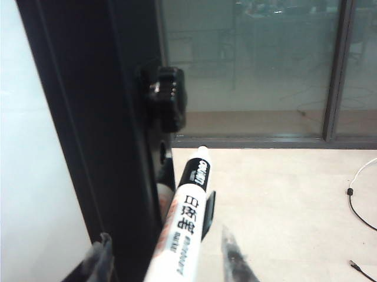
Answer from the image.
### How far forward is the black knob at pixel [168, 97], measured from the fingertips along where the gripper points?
1.7 cm

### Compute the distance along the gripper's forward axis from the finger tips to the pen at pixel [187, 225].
0.5 cm

